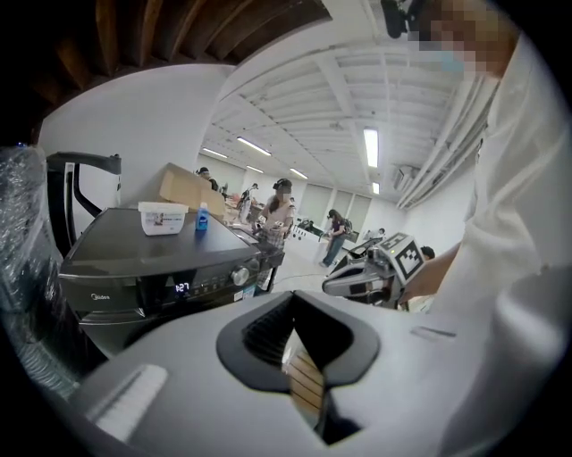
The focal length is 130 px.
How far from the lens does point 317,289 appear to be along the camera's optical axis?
233.0 cm

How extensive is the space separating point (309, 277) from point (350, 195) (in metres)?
3.564

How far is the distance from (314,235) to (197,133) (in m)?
3.219

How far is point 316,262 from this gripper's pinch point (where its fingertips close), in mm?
3701

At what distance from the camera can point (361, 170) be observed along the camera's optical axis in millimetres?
3322

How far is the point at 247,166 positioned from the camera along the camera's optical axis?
501.9 cm

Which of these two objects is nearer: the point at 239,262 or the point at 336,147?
the point at 239,262

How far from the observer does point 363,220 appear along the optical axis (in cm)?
449.4

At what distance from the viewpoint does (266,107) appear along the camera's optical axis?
202.9 centimetres

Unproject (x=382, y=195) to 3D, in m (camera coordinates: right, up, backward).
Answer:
(3.329, 1.104, -4.148)

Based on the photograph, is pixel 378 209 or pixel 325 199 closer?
pixel 378 209

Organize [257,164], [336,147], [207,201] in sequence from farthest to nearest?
[257,164] → [336,147] → [207,201]

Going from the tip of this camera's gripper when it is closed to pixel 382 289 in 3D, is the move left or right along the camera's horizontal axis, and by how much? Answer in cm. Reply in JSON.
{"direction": "right", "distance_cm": 15.4}

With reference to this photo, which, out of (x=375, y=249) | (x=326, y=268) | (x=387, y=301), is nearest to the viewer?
(x=387, y=301)

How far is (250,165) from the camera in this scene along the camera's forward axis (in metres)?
4.996

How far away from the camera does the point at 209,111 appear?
1.191 meters

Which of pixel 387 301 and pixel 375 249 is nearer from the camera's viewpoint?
pixel 387 301

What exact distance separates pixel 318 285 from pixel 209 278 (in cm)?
252.7

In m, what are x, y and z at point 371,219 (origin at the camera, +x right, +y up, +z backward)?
(2.905, 0.246, -4.319)

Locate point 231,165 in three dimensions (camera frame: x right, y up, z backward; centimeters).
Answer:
(-236.2, 248.0, -498.1)

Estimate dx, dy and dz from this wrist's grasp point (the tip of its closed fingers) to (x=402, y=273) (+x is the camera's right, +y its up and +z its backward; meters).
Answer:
(0.177, -0.024, -0.064)

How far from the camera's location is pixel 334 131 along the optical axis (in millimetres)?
2183

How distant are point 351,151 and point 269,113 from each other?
6.319 ft

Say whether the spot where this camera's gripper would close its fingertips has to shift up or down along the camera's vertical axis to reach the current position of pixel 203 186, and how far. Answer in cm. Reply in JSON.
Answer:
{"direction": "up", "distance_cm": 39.9}

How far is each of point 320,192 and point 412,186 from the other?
3205 millimetres

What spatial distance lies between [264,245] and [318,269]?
2.295m

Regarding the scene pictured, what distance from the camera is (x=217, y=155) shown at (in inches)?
188.76
